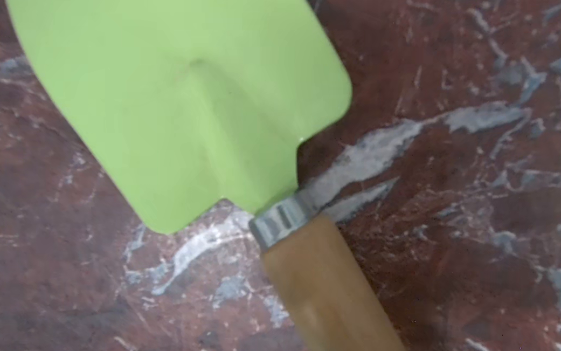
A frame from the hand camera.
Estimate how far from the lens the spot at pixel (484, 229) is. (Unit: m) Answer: 0.101 meters or so.
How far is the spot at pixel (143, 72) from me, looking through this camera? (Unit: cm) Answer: About 10.8 centimeters.
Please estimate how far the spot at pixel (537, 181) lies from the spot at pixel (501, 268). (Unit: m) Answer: I'd say 0.028 meters.
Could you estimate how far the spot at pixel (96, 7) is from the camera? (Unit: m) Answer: The spot at pixel (96, 7) sits about 0.105 meters away.
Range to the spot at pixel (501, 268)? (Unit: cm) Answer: 10.3 centimeters or so.
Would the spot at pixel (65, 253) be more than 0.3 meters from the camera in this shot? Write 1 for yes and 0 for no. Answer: 0
